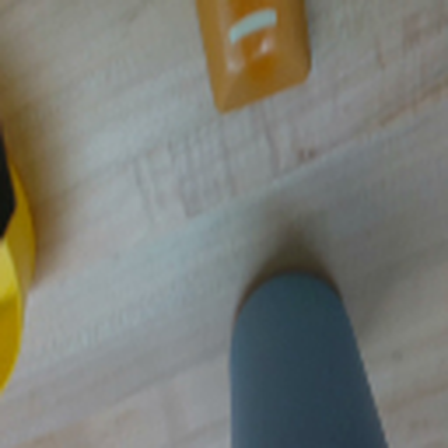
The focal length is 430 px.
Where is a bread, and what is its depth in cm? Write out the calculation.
Location: (257, 47)
Edges: (209, 56), (305, 38)
Apparent size = √((305 - 209)² + (56 - 38)²) = 98 px
Real size ≈ 4.4 cm
Distance from the camera = focal length · real size / apparent size = 430 · 4.4 / 98 = 19.3 cm
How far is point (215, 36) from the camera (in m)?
0.20
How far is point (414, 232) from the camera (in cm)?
24.9
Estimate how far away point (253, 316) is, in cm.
24.0
